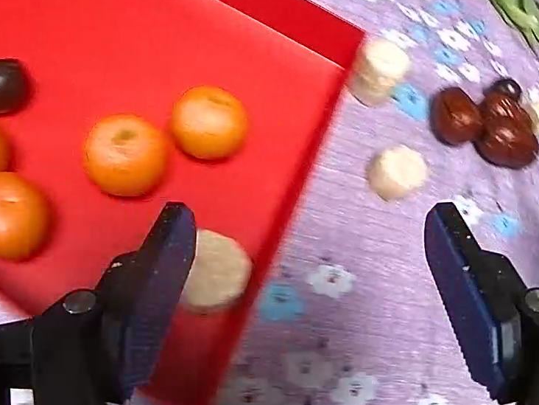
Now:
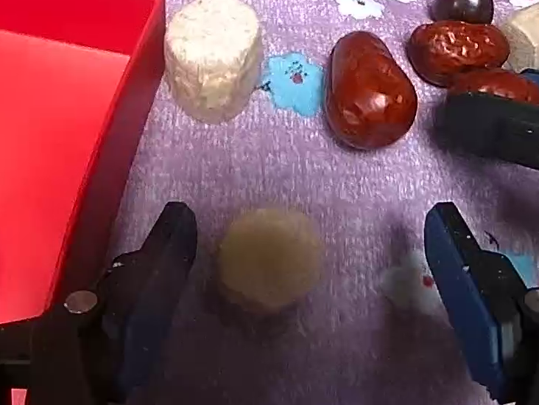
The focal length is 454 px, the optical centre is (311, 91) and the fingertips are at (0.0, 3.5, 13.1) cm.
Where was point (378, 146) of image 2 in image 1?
[455, 142]
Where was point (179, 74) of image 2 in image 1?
[365, 73]
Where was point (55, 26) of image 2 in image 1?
[285, 23]
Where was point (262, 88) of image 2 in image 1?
[394, 98]
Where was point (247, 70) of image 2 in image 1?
[395, 85]
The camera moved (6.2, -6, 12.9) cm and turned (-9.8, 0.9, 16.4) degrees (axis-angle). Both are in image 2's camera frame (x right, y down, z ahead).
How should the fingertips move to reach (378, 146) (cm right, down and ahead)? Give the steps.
Match in image 1: (455, 142)
Lens distortion: small
Without the rotation = (455, 142) rotated by (9.8, -0.9, -16.4) degrees = (445, 23)
Parallax in y = 23 - 146 = -123 px
Pixels from centre = 23 - 91 = -68 px
Depth = (focal length * move down - pixels from centre * move ahead) / parallax = (454 * (-6) - (-68) * 12.9) / (-123) = (-2724 - (-877.2)) / (-123) = -1846.8 / (-123) = 15.0 cm
Right of the camera = (x - centre x) * depth / focal length = (378 - 311) * 15.0 / 454 = 2.2 cm
Down from the camera = (y - centre y) * depth / focal length = (146 - 91) * 15.0 / 454 = 1.8 cm
Offset = (right, down, depth) - fingertips = (2.2, 1.8, 15.0) - (0.0, 3.5, 13.1) = (2.2, -1.7, 1.9) cm
Would closing now pinch that exact spot? no
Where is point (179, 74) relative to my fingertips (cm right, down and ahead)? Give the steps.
Match in image 1: (365, 73)
Lens distortion: small
Without the rotation = (365, 73) rotated by (9.8, -0.9, -16.4) degrees = (340, -19)
Parallax in x = 340 - 179 = 161 px
Pixels from centre = 340 - 311 = 29 px
Depth = (focal length * move right - pixels from centre * move ahead) / parallax = (454 * 6.2 - 29 * 12.9) / 161 = (2814.8 - 374.1) / 161 = 2440.7 / 161 = 15.2 cm
Right of the camera ≈ -4.6 cm
Down from the camera ≈ -0.6 cm
Offset = (right, down, depth) - fingertips = (-4.6, -0.6, 15.2) - (0.0, 3.5, 13.1) = (-4.6, -4.1, 2.1) cm
Would closing now pinch that exact spot? no
